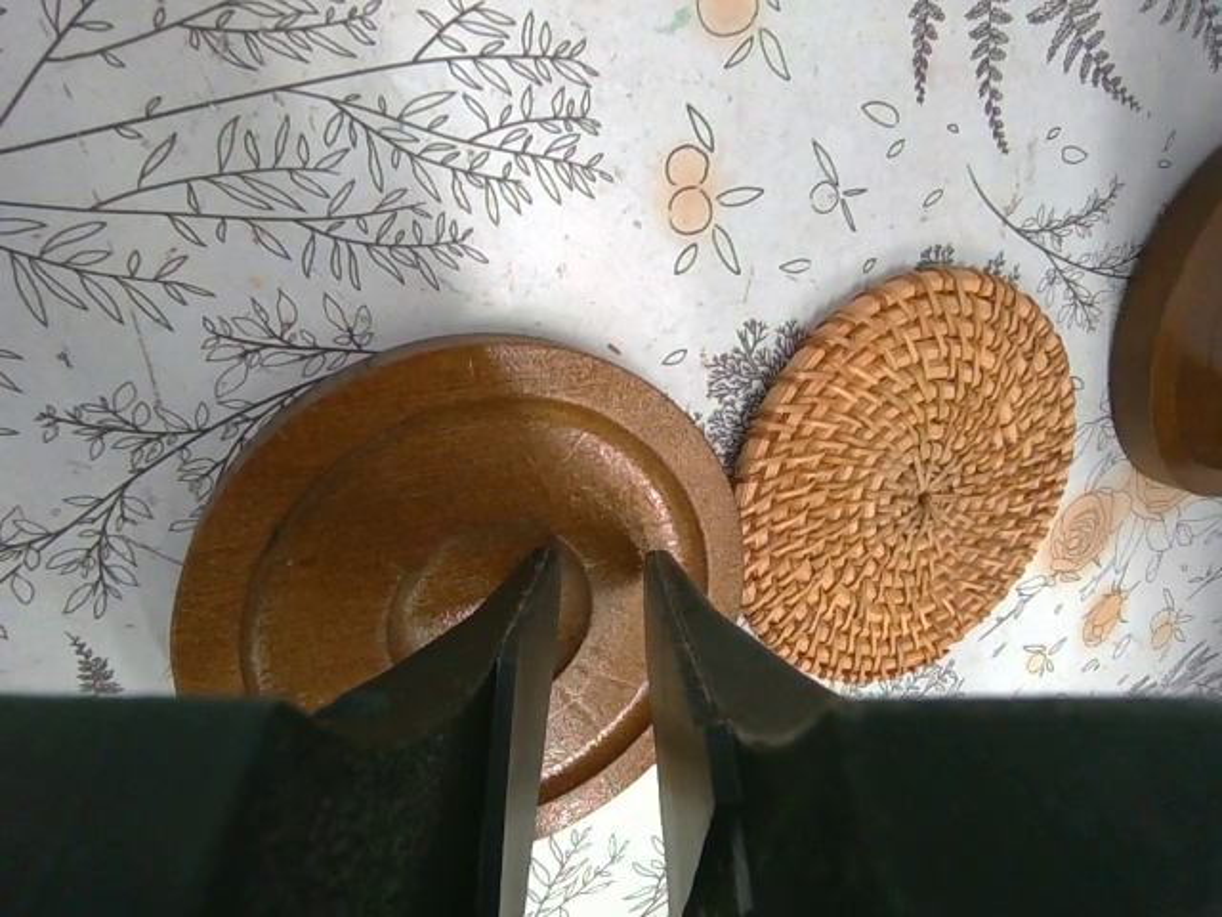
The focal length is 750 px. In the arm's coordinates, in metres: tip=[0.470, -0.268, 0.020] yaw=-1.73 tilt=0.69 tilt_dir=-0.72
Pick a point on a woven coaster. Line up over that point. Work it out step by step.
Woven coaster: at (905, 459)
Spot straight below the gripper: (597, 561)
Gap right in the image ≈ 0.080 m
Gap up in the image ≈ 0.011 m
Image right, in the arm's axes = (cos(yaw), sin(yaw)) = (cos(-1.73), sin(-1.73)) = (-0.159, -0.987)
Image up, in the arm's axes = (-sin(yaw), cos(yaw)) = (0.987, -0.159)
Move = gap right × image right + gap up × image up = 0.080 × (-0.159, -0.987) + 0.011 × (0.987, -0.159) = (-0.002, -0.081) m
New position = tip + move = (0.470, -0.268) + (-0.002, -0.081) = (0.468, -0.349) m
Distance to move = √((-0.002)² + (-0.081)²) = 0.081 m
Already lined up (within 0.02 m)? 0.081 ≥ 0.02, so no
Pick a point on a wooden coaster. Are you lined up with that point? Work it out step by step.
Wooden coaster: at (375, 514)
Spot straight below the gripper: (597, 561)
Gap right in the image ≈ -0.041 m
Gap up in the image ≈ 0.016 m
Image right, in the arm's axes = (cos(yaw), sin(yaw)) = (cos(-1.73), sin(-1.73)) = (-0.159, -0.987)
Image up, in the arm's axes = (-sin(yaw), cos(yaw)) = (0.987, -0.159)
Move = gap right × image right + gap up × image up = -0.041 × (-0.159, -0.987) + 0.016 × (0.987, -0.159) = (0.022, 0.038) m
New position = tip + move = (0.470, -0.268) + (0.022, 0.038) = (0.492, -0.230) m
Distance to move = √(0.022² + 0.038²) = 0.044 m
Lined up (within 0.02 m)? 0.044 ≥ 0.02, so no
